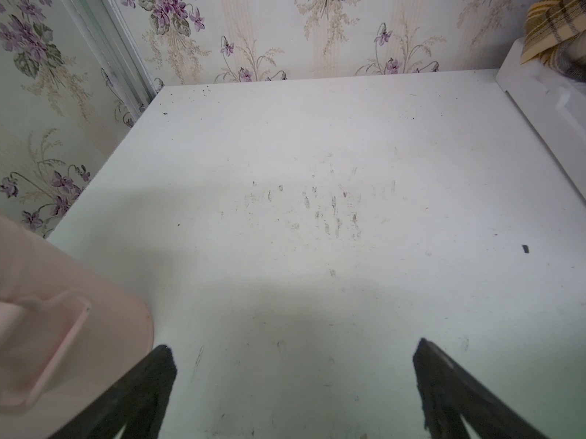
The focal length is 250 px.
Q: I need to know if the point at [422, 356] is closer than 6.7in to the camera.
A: Yes
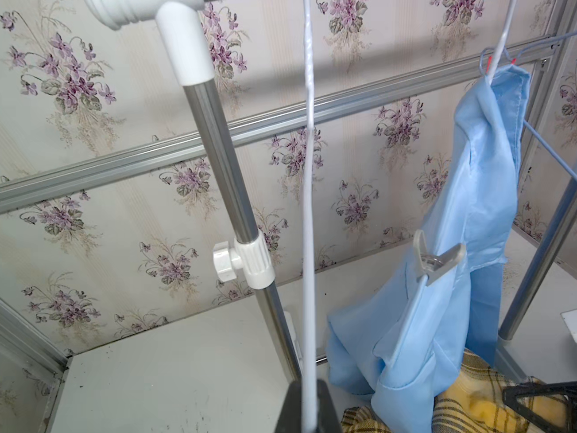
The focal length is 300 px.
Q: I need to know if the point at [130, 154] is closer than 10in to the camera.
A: No
